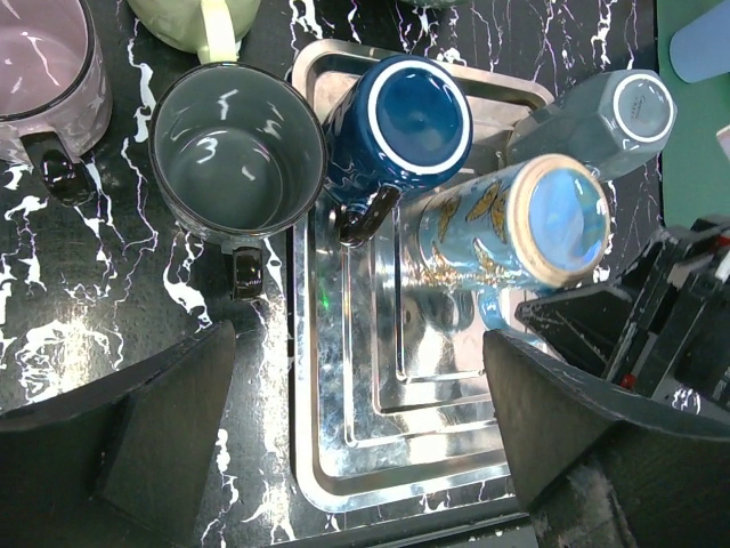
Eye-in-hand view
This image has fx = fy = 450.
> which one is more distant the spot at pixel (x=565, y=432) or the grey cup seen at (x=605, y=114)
grey cup seen at (x=605, y=114)
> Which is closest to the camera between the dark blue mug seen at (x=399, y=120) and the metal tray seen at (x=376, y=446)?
dark blue mug
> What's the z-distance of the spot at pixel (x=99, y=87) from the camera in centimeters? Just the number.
22.5
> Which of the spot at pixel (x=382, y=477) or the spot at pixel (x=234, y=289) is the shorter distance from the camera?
spot at pixel (x=234, y=289)
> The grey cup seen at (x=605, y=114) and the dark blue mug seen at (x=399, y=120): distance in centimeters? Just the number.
14.7
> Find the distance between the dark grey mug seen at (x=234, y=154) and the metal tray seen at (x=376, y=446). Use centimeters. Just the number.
24.0
